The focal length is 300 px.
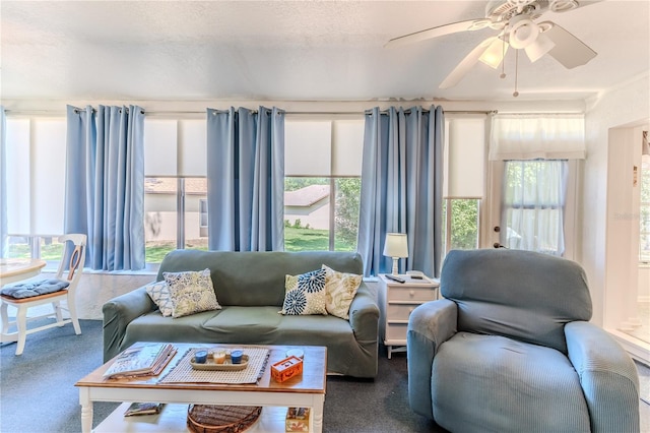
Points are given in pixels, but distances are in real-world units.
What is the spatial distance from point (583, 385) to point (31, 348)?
13.3ft

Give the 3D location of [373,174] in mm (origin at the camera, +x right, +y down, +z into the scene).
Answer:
(510, -445, 3139)

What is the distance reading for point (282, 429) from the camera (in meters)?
1.49

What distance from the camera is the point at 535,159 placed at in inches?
125

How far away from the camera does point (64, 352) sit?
2.61m

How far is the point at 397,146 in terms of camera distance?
312 centimetres

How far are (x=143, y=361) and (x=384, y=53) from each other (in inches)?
100

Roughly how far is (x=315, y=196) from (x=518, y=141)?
7.43 feet

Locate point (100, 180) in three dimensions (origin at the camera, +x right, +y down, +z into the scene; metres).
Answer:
(-2.43, -0.39, 3.21)

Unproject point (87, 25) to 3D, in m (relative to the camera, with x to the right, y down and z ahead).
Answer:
(-1.55, -1.24, 1.94)

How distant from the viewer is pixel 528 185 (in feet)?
10.5

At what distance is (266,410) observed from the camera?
163 cm

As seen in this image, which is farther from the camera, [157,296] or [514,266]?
[157,296]

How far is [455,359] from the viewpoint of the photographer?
164 cm

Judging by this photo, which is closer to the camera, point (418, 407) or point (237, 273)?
point (418, 407)

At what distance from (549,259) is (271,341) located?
2.03 meters

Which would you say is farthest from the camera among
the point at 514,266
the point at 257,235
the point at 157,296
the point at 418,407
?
the point at 257,235

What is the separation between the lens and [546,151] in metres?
3.15

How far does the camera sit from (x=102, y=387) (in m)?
1.47

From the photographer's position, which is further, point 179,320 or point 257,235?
point 257,235

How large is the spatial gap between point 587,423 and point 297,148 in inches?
119

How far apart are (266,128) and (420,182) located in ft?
5.77

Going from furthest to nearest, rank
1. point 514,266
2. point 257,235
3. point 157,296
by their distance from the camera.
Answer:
1. point 257,235
2. point 157,296
3. point 514,266
